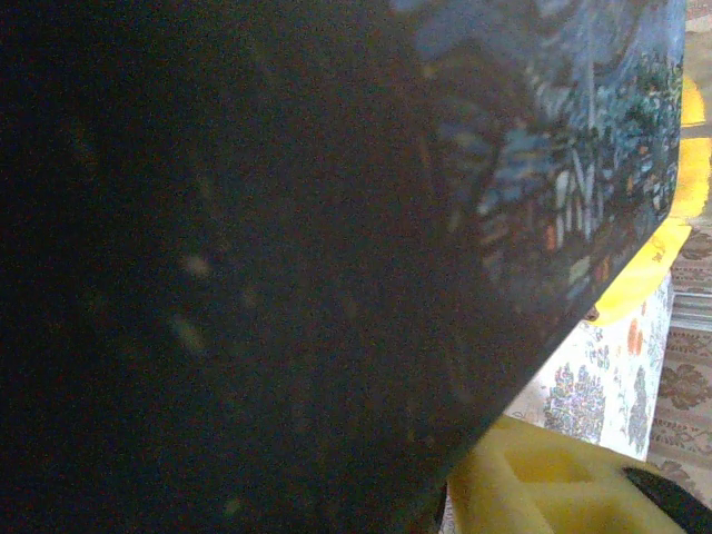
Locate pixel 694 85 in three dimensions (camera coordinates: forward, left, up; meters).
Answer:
(0.129, -0.101, 0.055)

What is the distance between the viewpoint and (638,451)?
19.75 inches

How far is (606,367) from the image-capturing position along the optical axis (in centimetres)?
36.7

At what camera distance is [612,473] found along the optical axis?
60 millimetres

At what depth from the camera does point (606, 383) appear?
374mm

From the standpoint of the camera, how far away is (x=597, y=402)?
1.169 feet

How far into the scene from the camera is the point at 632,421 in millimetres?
468

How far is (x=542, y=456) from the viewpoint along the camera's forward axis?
0.07 metres

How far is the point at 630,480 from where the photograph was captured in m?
0.06

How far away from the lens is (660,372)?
25.29 inches

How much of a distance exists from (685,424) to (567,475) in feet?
2.29

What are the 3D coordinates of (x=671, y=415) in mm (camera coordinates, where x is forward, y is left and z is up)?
(606, -440, -209)

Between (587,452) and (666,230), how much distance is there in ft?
0.59

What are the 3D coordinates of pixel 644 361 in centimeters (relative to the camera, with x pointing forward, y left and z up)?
(49.4, -32.8, -10.7)
